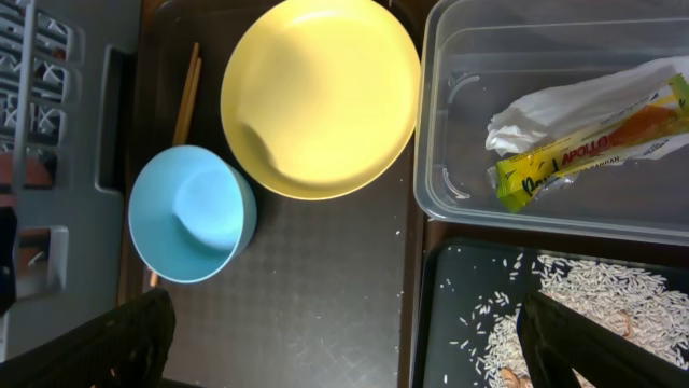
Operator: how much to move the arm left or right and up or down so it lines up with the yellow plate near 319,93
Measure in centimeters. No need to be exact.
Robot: The alignment correction needed for the yellow plate in the gripper frame is 2 cm to the left and 2 cm up.
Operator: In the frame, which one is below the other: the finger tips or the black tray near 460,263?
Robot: The finger tips appear below the black tray near 460,263 in the frame.
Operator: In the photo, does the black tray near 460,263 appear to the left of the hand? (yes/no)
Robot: No
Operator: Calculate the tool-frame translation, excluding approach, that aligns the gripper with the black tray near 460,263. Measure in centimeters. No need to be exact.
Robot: Aligning the claw with the black tray near 460,263 in the gripper's own frame takes 10 cm to the right and 10 cm down.
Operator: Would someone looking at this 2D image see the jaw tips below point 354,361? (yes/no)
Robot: No.
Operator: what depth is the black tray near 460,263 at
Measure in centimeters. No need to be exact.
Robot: The distance from the camera to the black tray near 460,263 is 29 cm.
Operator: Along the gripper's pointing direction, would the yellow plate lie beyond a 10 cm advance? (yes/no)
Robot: Yes
